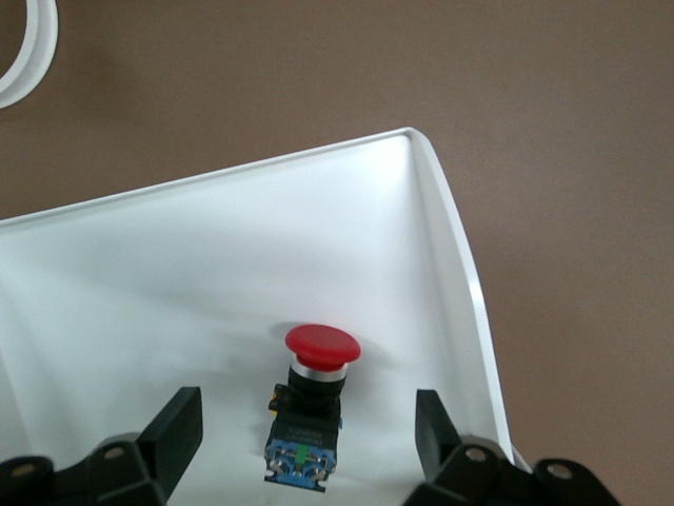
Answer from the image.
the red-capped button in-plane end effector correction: Right: 0.00 meters / up: 0.01 meters
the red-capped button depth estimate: 0.20 meters
